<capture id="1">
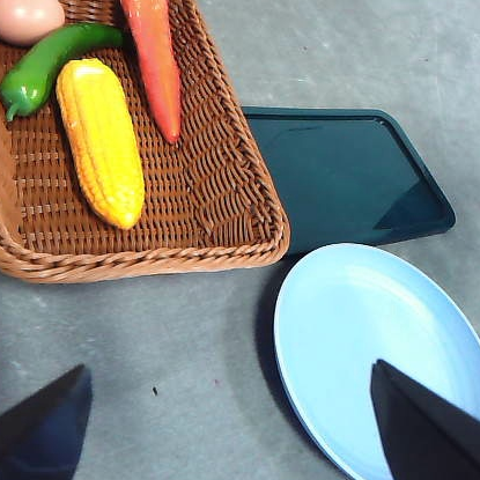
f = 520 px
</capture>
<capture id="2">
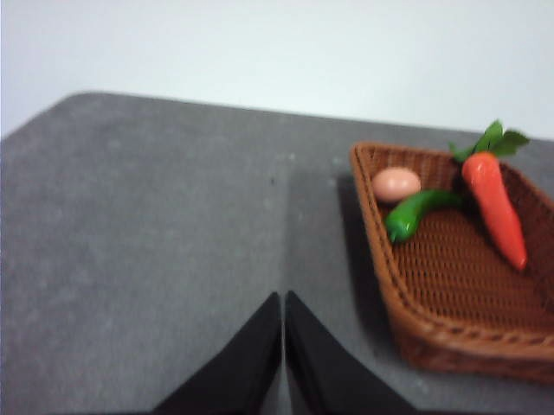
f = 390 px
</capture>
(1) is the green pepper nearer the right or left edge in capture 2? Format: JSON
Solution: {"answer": "right"}
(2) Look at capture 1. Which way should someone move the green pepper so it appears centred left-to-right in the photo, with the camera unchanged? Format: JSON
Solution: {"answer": "right"}
